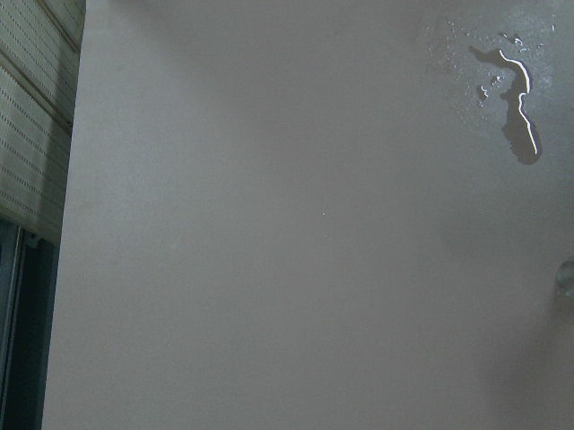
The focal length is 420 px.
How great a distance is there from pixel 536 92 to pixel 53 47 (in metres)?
1.454

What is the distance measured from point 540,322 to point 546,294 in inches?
1.11

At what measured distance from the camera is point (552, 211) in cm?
41.5

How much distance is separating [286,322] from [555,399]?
0.242 m

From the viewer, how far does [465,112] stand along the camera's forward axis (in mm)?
463

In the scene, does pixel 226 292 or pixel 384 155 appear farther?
pixel 384 155

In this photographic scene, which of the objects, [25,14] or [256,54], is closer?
[256,54]

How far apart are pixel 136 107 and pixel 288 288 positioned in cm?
28.6

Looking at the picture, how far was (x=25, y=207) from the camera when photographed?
3.728 ft

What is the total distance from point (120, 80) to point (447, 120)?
1.288 ft

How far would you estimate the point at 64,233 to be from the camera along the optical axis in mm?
446

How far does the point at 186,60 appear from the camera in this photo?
1.704ft

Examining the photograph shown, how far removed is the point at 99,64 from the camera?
0.527 m

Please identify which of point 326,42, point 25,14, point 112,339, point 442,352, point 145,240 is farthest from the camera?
point 25,14

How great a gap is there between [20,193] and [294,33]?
957 mm

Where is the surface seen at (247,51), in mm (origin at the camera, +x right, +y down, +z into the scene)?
(-49, -206, 517)

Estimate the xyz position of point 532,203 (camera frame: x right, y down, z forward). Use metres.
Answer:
(0.247, -0.014, 0.420)

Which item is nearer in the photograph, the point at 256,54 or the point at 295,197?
the point at 295,197

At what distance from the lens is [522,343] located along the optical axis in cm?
37.4

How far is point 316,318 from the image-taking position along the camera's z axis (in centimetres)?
39.6

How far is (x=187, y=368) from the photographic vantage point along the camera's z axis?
15.31 inches

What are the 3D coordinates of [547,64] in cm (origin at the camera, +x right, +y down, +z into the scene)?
(29.9, -17.6, 47.7)

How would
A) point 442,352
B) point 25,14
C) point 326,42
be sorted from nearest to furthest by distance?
point 442,352, point 326,42, point 25,14
